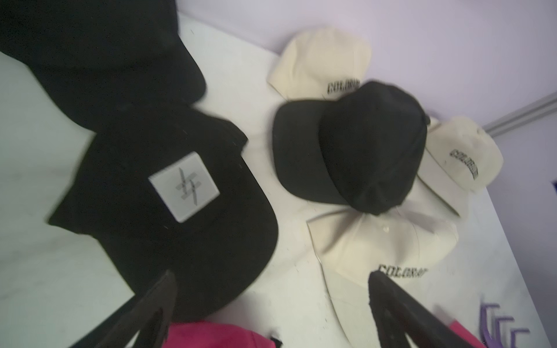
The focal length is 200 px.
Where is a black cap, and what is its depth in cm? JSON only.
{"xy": [349, 145], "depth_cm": 27.3}
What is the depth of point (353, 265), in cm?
26.5
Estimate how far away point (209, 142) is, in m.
0.22
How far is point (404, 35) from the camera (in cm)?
39.1
